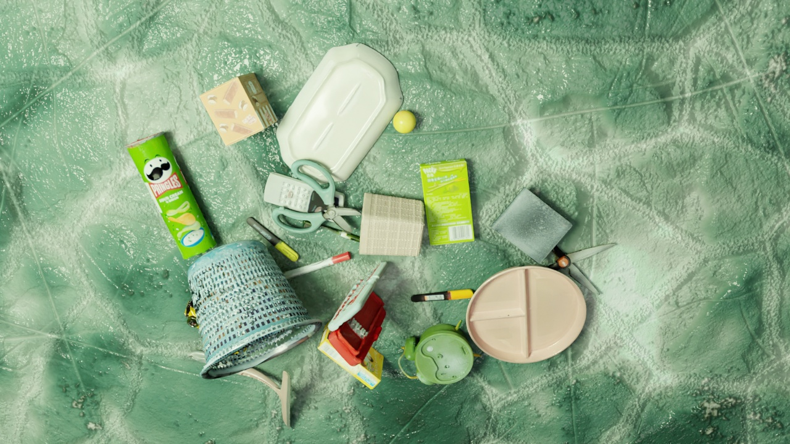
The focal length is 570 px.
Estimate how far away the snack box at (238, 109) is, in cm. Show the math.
Endpoints: (212, 122), (265, 95)
True size ≈ 10.3 cm
Size in the image = √((265 - 212)² + (122 - 95)²) = 59 px
Depth = focal length × true size / size in the image = 570 × 10.3 / 59 = 99.5 cm
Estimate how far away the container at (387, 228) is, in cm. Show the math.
Endpoints: (360, 224), (424, 224)
True size ≈ 11.6 cm
Size in the image = 424 - 360 = 64 px
Depth = focal length × true size / size in the image = 570 × 11.6 / 64 = 103.3 cm
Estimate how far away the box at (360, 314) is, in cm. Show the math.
Endpoints: (387, 262), (334, 347)
True size ≈ 18.2 cm
Size in the image = √((387 - 334)² + (347 - 262)²) = 100 px
Depth = focal length × true size / size in the image = 570 × 18.2 / 100 = 103.7 cm
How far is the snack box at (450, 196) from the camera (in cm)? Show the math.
Endpoints: (443, 161), (453, 243)
True size ≈ 15.3 cm
Size in the image = √((453 - 443)² + (243 - 161)²) = 83 px
Depth = focal length × true size / size in the image = 570 × 15.3 / 83 = 105.1 cm
